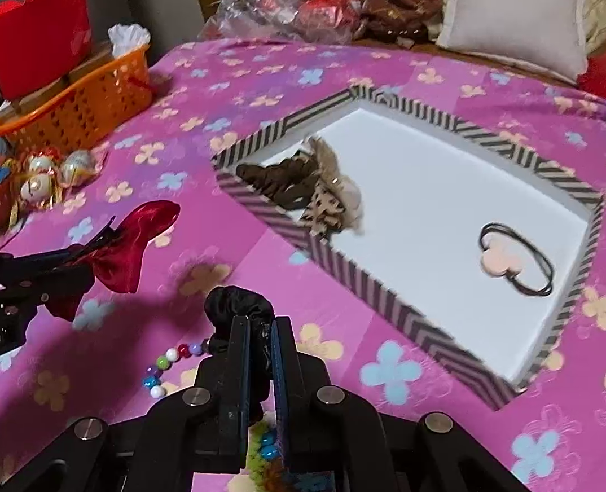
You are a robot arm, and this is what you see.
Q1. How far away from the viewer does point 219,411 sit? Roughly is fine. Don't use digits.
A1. eight centimetres

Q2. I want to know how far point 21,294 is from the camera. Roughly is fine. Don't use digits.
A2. thirteen centimetres

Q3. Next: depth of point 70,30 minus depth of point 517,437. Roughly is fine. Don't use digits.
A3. twenty-four centimetres

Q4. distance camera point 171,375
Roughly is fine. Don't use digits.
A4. twenty-two centimetres

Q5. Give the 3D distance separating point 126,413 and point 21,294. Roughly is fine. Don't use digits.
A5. eleven centimetres

